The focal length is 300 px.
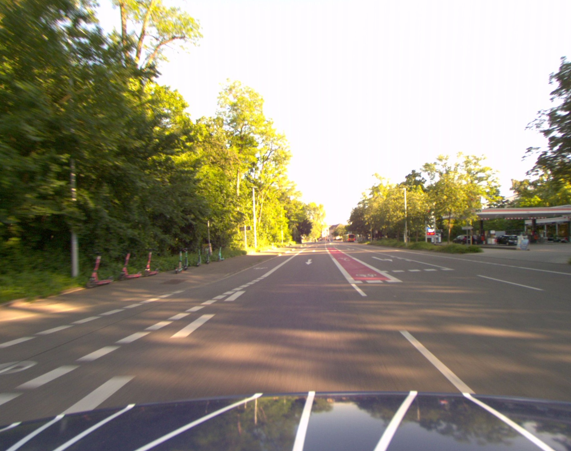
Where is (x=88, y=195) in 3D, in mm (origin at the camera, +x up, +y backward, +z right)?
(1014, -11320, -6838)

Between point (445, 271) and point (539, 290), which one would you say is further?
point (445, 271)

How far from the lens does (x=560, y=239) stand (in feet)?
149

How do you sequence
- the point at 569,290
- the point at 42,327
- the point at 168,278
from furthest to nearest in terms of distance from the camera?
1. the point at 168,278
2. the point at 569,290
3. the point at 42,327

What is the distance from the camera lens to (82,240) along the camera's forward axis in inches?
462

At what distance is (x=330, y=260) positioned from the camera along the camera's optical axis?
21733 millimetres

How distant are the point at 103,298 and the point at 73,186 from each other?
4.56 metres

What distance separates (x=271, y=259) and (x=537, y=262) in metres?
18.8

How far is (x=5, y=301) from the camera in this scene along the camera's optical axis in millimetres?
8381

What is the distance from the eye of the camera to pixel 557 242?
39326 mm

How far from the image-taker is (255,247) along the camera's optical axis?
126 feet

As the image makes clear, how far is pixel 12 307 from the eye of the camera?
321 inches

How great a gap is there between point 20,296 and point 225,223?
18632mm

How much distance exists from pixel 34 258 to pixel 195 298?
5902mm

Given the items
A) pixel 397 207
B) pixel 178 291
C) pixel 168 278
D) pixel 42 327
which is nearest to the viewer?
pixel 42 327

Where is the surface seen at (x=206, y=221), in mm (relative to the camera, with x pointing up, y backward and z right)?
(283, -23987, -5944)

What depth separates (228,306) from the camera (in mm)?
7853

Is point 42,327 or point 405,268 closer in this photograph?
point 42,327

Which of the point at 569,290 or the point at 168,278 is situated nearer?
the point at 569,290

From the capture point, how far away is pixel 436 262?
16636 mm

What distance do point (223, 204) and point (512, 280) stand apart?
70.1 ft

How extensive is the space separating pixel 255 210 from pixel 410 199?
22475mm

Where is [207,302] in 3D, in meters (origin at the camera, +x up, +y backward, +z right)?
(-2.16, -8.48, -2.12)
